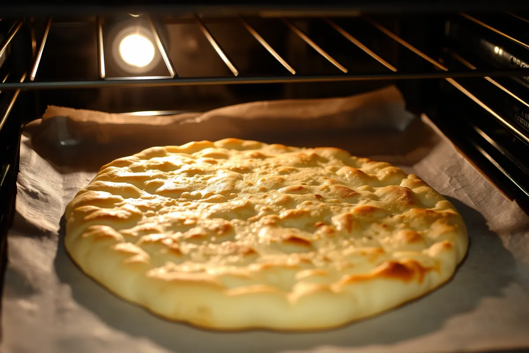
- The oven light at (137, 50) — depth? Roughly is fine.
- 90 cm.
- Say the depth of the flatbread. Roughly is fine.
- 68 cm.
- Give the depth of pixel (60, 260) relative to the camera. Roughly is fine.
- 68 cm.
